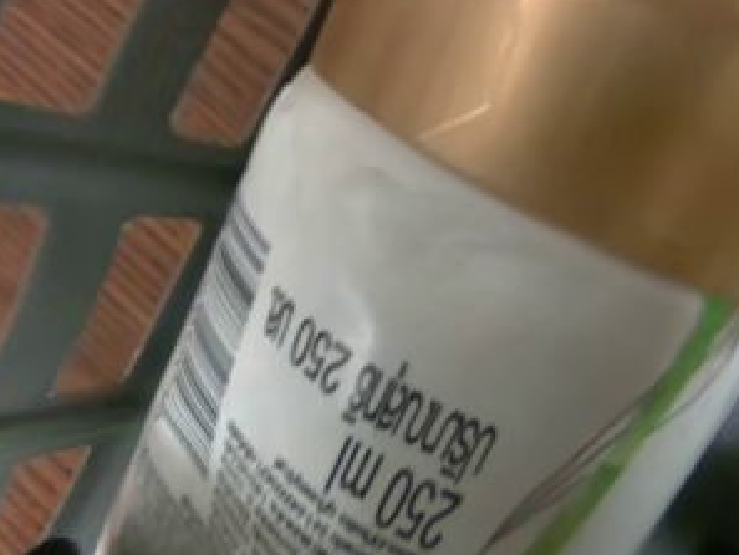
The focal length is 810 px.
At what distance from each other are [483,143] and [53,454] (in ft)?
0.24

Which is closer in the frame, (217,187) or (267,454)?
(267,454)

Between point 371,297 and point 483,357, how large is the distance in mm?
11

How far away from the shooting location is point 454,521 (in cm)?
7.2

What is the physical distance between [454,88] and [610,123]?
1.4cm

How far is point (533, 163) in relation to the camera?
0.225 feet

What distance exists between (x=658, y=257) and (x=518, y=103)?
0.02 m

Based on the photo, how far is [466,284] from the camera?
0.07m

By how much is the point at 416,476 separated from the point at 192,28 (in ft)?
0.16

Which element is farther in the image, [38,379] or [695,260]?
[38,379]

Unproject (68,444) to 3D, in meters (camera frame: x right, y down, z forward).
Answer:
(-0.040, 0.022, 0.108)

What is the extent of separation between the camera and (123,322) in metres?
0.10

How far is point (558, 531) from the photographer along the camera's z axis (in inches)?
2.90

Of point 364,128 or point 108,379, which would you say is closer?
point 364,128

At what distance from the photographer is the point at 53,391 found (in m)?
0.10

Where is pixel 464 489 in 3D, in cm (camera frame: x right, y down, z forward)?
(0.8, 1.9, 7.2)

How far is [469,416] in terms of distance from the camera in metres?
0.07

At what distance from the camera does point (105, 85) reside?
0.261ft

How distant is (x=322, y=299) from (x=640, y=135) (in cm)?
3.1

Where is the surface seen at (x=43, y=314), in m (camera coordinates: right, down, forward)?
(-0.037, 0.004, 0.091)

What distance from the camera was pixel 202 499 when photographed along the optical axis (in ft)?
0.27
